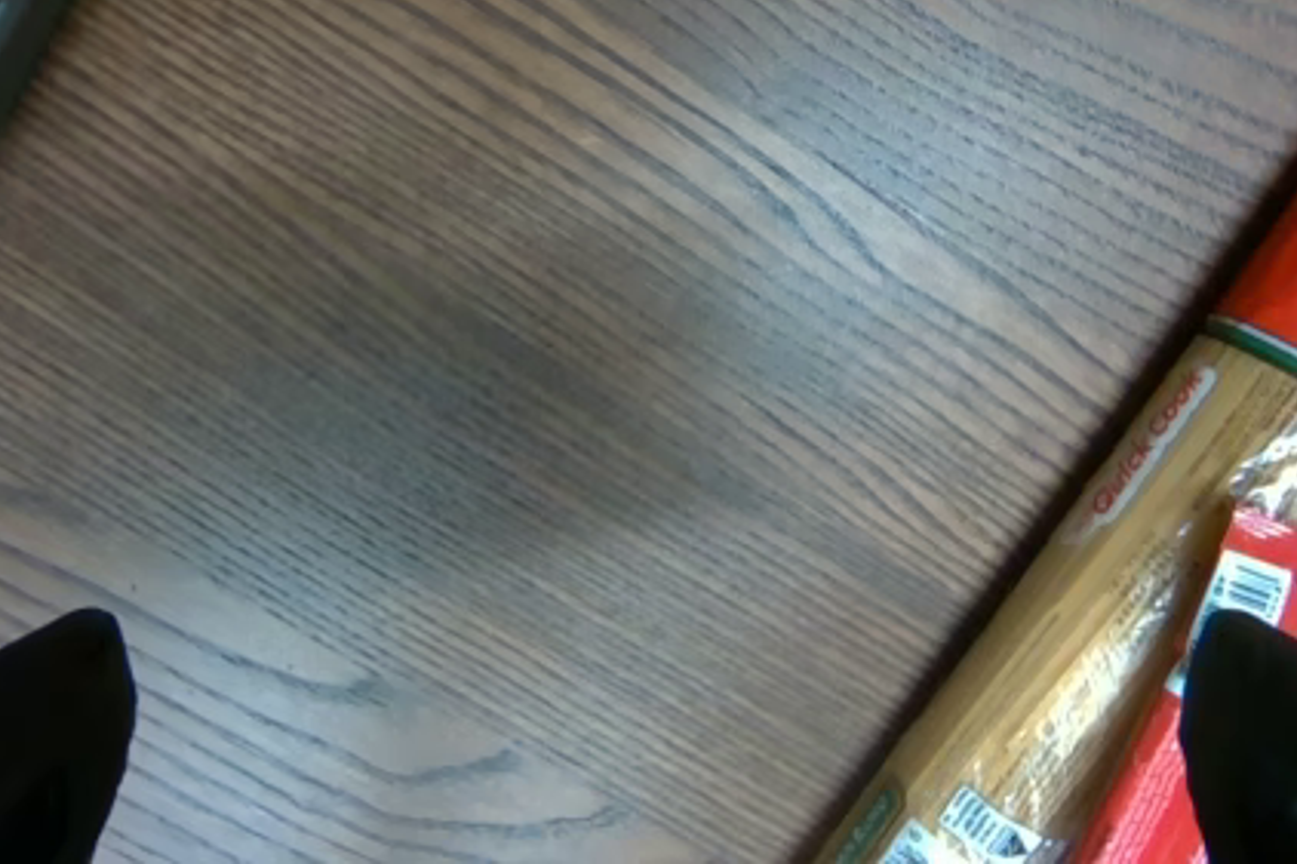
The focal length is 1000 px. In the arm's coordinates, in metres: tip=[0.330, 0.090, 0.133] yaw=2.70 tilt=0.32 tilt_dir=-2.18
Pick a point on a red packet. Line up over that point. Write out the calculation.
Red packet: pixel (1292, 576)
Where the gripper would land: (605, 374)
Error right in the image ≈ 0.142 m
Error up in the image ≈ -0.034 m
Image right, in the arm's axes = (cos(yaw), sin(yaw)) = (cos(2.70), sin(2.70)) = (-0.904, 0.427)
Image up, in the arm's axes = (-sin(yaw), cos(yaw)) = (-0.427, -0.904)
Move = error right × image right + error up × image up = 0.142 × (-0.904, 0.427) + (-0.034) × (-0.427, -0.904) = (-0.114, 0.091) m
Goal = tip + move = (0.330, 0.090) + (-0.114, 0.091) = (0.216, 0.181) m
Distance to move = √((-0.114)² + 0.091²) = 0.146 m
Lined up already (within 0.02 m)? 0.146 ≥ 0.02, so no
